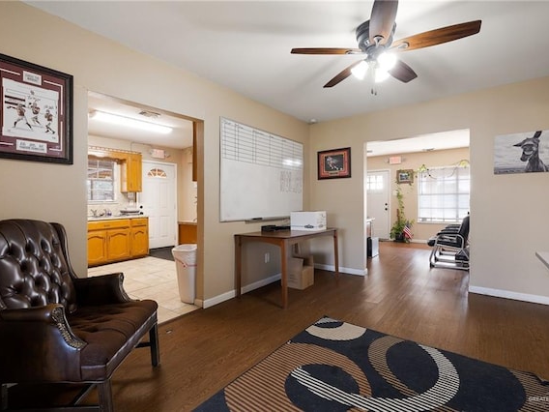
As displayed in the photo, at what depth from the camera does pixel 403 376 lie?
1729 mm

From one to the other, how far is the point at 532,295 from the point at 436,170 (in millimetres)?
4915

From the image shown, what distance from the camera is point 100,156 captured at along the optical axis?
5398mm

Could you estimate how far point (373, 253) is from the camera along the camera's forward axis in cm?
548

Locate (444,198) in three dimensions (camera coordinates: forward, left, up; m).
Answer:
(7.20, -4.56, 0.19)

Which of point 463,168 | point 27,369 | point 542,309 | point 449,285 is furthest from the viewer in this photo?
point 463,168

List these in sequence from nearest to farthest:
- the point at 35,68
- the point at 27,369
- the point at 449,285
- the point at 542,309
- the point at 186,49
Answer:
1. the point at 27,369
2. the point at 35,68
3. the point at 186,49
4. the point at 542,309
5. the point at 449,285

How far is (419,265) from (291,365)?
12.5 feet

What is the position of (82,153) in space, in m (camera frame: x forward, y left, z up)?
(2.06, 1.47, 0.40)

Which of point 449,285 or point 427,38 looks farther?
point 449,285

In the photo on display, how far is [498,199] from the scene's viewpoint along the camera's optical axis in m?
3.17

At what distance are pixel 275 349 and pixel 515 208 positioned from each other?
313cm

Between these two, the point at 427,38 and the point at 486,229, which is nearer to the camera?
the point at 427,38

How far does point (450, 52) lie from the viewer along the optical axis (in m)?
2.42

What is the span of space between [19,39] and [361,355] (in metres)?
3.20

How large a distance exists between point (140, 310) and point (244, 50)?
2.23m

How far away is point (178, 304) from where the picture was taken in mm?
3007

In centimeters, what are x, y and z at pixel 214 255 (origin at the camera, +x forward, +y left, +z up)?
(301, 68, -56)

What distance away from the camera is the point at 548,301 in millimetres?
2918

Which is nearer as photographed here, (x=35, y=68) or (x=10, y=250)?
(x=10, y=250)

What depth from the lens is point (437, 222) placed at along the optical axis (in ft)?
23.7

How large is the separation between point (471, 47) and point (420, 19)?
74 centimetres

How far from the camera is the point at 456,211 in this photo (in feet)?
23.1
